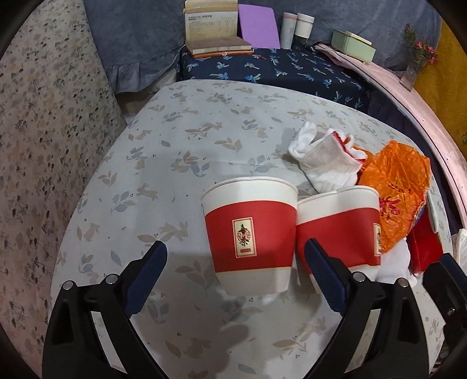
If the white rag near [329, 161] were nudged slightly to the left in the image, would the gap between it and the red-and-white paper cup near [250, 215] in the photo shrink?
yes
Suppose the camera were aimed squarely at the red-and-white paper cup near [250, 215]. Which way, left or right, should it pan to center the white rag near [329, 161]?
right
